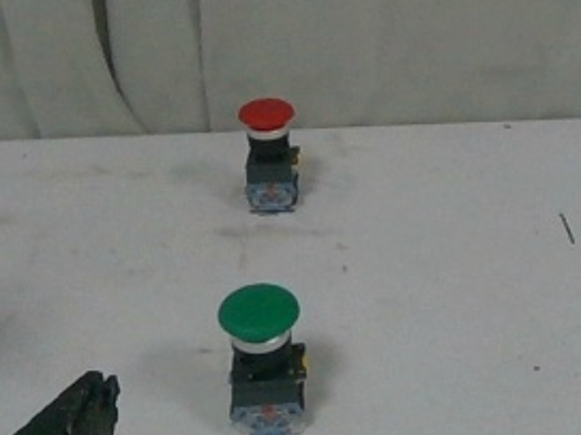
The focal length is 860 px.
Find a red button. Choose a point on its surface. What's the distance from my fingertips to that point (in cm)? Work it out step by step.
Where the fingertips would meet: at (428, 375), depth ≈ 10.0 cm
Red button: at (262, 114), depth ≈ 58.6 cm
Forward = object depth - fingertip depth = 58.6 - 10.0 = 48.6 cm
Right of the fingertips ≈ -7.5 cm
Down from the fingertips ≈ -7.0 cm
Total distance = √(forward² + right² + down²) = √(48.6² + (-7.5)² + (-7.0)²) = 49.7 cm
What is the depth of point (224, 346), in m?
0.497
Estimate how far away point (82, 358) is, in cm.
49.1
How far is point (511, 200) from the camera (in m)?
0.625
